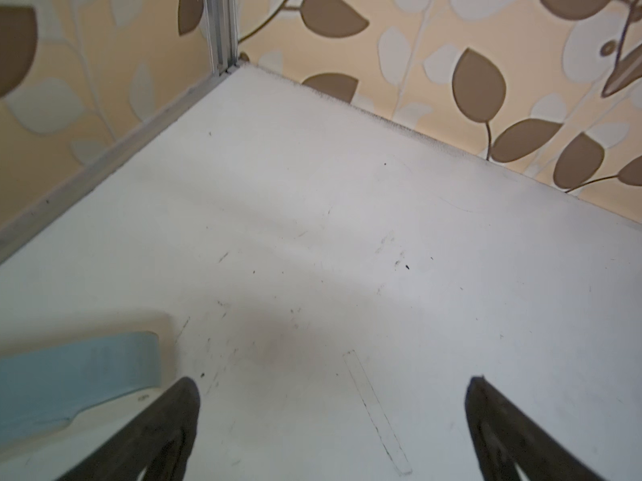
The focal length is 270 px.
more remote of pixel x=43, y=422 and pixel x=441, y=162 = Pixel x=441, y=162
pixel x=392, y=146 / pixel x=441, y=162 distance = 87mm
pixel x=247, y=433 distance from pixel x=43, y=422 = 111mm
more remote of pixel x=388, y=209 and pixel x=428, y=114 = Pixel x=428, y=114
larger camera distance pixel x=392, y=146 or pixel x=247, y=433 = Pixel x=392, y=146
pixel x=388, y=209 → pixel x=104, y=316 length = 302mm
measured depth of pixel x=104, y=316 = 218mm
